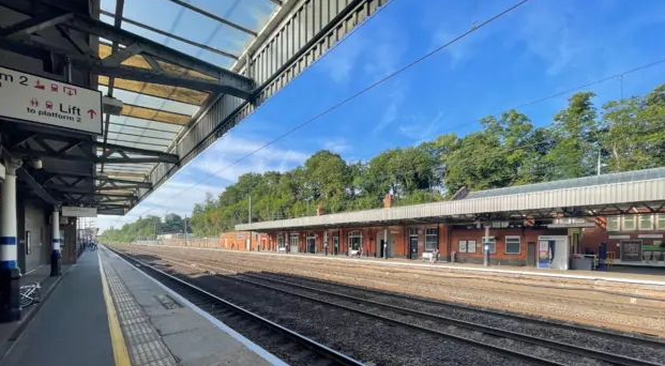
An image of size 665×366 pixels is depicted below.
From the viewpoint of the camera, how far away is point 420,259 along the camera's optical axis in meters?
29.7

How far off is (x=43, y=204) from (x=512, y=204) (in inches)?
1033

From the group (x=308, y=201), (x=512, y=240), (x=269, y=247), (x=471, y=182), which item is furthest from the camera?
(x=308, y=201)

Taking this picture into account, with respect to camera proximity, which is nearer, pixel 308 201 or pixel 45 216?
pixel 45 216

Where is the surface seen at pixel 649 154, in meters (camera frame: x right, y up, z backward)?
(29.95, 2.68, -33.88)

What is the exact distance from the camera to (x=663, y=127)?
110 ft

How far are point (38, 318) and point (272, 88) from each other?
21.7 ft

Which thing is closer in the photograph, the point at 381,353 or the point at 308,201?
the point at 381,353

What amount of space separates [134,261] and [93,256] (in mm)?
7185

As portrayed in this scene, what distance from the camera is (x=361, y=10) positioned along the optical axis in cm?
470

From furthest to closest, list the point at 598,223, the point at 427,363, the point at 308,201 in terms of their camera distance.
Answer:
the point at 308,201
the point at 598,223
the point at 427,363

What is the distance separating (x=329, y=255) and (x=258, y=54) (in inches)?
1299

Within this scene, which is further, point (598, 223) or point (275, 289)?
point (598, 223)

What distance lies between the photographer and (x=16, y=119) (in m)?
4.37

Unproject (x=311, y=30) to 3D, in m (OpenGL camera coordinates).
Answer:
(-0.33, 2.36, -5.50)

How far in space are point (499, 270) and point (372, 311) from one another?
13.6 meters

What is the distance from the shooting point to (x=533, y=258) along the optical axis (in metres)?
23.4

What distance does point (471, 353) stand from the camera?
20.9ft

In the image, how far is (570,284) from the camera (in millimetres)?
15438

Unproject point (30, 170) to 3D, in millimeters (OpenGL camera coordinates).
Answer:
(-9049, 368, -10545)

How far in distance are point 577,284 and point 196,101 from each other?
54.7 feet

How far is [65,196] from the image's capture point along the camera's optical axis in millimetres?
18431

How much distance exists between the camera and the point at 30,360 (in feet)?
15.8
